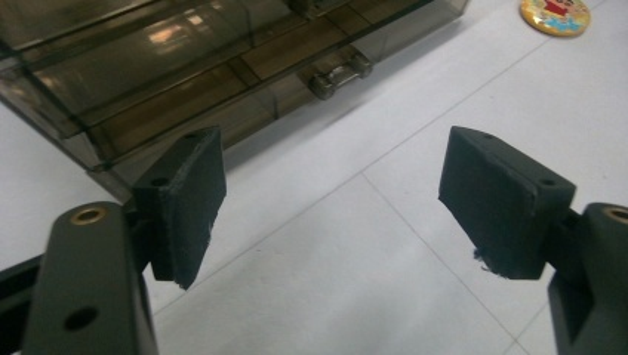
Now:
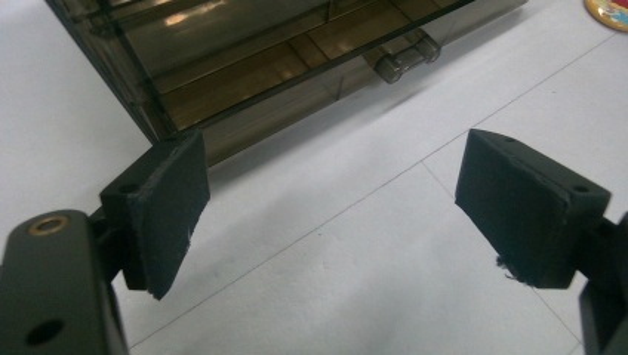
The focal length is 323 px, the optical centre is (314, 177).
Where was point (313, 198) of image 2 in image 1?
[253, 216]
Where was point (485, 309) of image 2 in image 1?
[422, 314]
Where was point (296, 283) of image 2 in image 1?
[235, 299]
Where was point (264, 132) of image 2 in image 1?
hidden
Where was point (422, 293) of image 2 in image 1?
[360, 301]
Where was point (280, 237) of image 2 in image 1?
[220, 255]
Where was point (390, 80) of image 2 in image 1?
[323, 97]
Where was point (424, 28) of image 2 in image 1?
[355, 45]
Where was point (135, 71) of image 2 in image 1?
[56, 108]
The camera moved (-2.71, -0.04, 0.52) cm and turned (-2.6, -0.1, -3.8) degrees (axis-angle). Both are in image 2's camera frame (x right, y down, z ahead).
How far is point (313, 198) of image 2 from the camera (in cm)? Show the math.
In image 1: (253, 216)
Lens distortion: small
With the camera's turn undone = (253, 216) rotated by (2.6, 0.1, 3.8) degrees = (252, 197)
Disparity in x = 252 - 313 = -61 px
Pixels from centre = 252 - 314 = -62 px
Depth = (focal length · move right - pixels from centre · move ahead) / disparity = (323 · (-2.71) - (-62) · 0.52) / (-61) = (-875.33 - (-32.24)) / (-61) = -843.09 / (-61) = 13.8 cm
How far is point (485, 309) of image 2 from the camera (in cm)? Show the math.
In image 1: (422, 314)
Lens distortion: small
With the camera's turn undone = (422, 314) rotated by (2.6, 0.1, 3.8) degrees = (412, 304)
Disparity in x = 412 - 485 = -73 px
Pixels from centre = 412 - 314 = 98 px
Depth = (focal length · move right - pixels from centre · move ahead) / disparity = (323 · (-2.71) - 98 · 0.52) / (-73) = (-875.33 - 50.96) / (-73) = -926.29 / (-73) = 12.7 cm
